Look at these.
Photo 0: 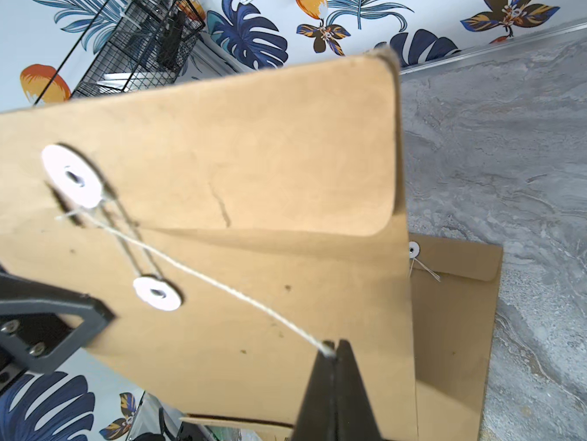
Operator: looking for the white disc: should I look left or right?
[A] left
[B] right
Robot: A
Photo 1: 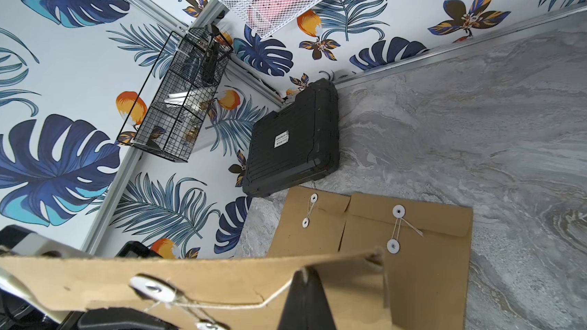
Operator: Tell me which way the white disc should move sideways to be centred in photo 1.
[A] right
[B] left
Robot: B
